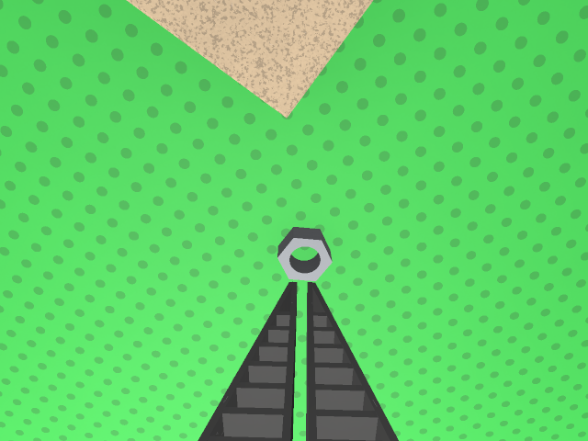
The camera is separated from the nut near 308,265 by 19.2cm.
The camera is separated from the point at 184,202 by 18.5cm.
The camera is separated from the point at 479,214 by 18.8cm.
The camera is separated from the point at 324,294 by 20.4cm.
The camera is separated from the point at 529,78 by 16.5cm.
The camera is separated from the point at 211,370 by 22.3cm.
